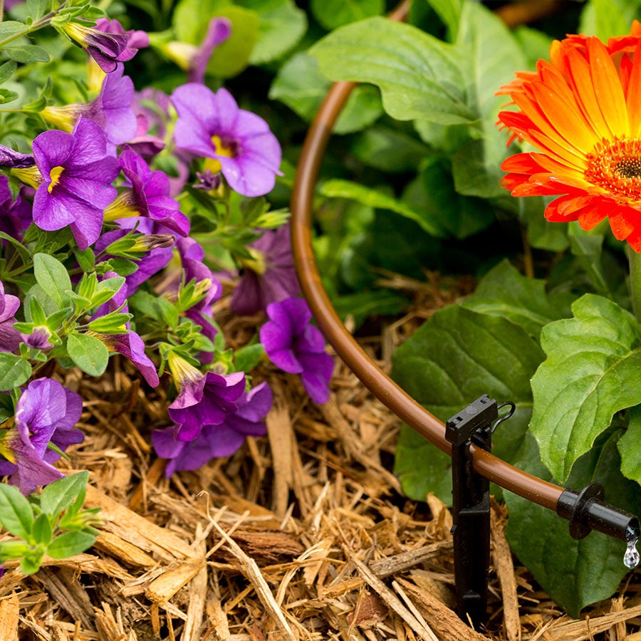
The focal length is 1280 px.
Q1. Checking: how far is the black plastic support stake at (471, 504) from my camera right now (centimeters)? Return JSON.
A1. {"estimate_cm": 37.5}

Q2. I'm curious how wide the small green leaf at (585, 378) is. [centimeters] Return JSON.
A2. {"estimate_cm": 3.2}

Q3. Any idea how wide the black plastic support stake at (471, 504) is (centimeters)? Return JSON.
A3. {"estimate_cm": 1.1}

